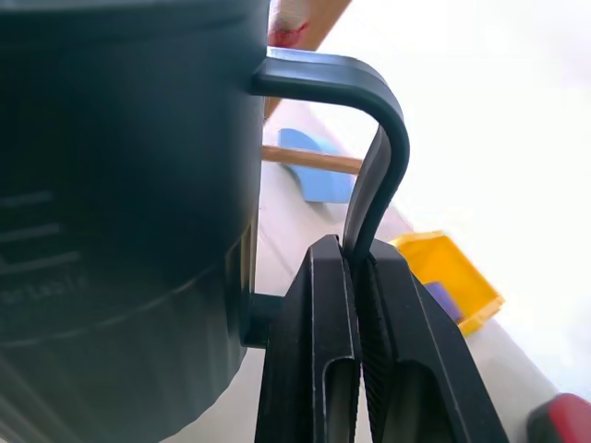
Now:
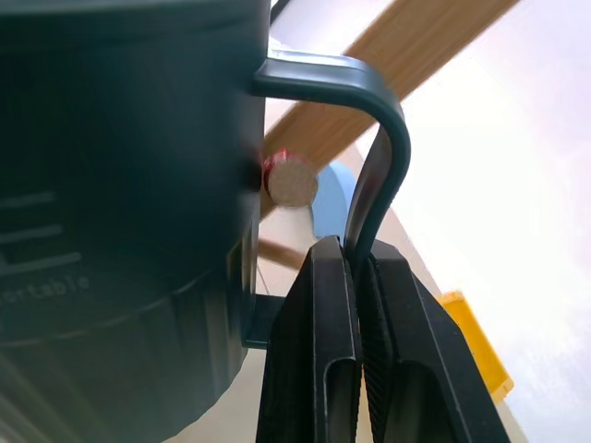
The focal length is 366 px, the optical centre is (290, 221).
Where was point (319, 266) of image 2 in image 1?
on the gripper
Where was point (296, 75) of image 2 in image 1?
moved
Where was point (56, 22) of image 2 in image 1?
on the gripper
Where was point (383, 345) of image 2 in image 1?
on the gripper
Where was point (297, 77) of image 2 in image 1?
moved
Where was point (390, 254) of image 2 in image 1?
on the gripper
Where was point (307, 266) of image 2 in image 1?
on the gripper
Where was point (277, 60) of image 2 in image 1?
on the gripper
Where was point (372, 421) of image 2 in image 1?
on the gripper
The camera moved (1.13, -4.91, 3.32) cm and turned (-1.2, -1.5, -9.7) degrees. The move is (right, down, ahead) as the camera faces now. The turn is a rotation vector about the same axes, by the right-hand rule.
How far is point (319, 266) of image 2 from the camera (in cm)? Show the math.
Same point in image 1: it moves with the camera, so can't triangulate
Depth ≈ 7.4 cm
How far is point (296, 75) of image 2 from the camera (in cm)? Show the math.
Same point in image 1: it moved, so can't triangulate
Depth ≈ 6.1 cm
